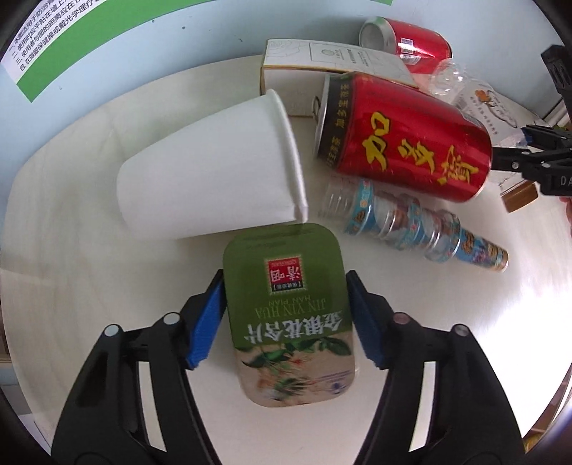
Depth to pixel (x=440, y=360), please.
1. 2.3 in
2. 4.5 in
1
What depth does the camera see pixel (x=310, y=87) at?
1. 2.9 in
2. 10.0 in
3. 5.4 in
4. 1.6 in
3
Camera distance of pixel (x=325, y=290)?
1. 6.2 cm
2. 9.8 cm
2
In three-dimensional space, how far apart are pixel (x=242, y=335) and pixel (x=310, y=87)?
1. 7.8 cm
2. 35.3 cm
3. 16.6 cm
3
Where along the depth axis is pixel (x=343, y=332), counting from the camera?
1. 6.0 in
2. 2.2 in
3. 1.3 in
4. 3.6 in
4
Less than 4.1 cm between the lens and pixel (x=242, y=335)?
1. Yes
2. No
2
